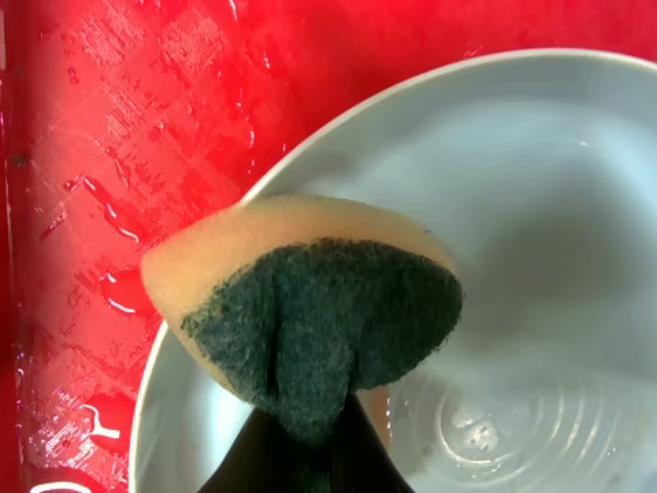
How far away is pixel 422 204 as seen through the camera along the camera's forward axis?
112 mm

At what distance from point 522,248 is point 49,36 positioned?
0.402 feet

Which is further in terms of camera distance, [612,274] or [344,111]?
[612,274]

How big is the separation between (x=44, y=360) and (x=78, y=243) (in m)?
0.030

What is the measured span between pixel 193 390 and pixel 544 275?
0.317 ft

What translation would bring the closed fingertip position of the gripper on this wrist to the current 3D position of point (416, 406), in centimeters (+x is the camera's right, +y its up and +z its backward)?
(2.9, -1.0, -2.7)

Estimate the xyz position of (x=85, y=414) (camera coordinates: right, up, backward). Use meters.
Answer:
(-0.060, -0.042, -0.107)

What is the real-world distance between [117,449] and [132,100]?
0.086 m

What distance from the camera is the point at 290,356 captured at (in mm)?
74

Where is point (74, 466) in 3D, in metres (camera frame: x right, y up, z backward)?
(-0.064, -0.056, -0.109)

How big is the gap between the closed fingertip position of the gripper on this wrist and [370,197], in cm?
5.0

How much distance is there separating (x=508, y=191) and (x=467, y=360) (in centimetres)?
4.7

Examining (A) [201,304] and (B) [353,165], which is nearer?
(A) [201,304]

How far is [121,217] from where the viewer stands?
0.101 meters

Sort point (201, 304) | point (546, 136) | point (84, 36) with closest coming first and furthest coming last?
1. point (201, 304)
2. point (84, 36)
3. point (546, 136)

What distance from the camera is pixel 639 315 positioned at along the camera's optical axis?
13.2 centimetres

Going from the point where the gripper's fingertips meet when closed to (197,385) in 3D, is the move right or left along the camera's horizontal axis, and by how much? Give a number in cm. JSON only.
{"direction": "left", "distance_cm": 2.7}

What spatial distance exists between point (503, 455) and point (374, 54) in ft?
0.386

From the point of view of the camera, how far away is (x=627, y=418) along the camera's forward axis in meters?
0.139

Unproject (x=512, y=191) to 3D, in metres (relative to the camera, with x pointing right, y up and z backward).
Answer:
(0.047, 0.014, -0.116)

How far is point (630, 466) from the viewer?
0.469 ft

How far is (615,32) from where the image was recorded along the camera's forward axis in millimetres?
119

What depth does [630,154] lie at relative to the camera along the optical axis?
0.118 m

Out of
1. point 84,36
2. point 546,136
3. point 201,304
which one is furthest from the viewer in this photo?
point 546,136

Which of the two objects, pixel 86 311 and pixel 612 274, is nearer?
pixel 86 311

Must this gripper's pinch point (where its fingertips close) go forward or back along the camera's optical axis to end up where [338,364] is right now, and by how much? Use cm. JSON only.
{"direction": "back", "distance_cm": 2.0}

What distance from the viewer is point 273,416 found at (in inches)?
2.99
